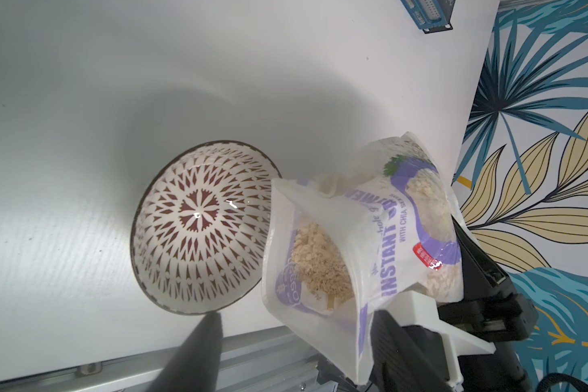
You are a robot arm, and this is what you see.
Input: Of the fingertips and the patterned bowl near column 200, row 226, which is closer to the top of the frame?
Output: the patterned bowl near column 200, row 226
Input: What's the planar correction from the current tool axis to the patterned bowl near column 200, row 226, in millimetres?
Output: left: 77 mm, down: 53 mm
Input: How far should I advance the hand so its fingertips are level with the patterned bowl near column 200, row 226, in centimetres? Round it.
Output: 12 cm
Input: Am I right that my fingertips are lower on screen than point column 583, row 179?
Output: yes
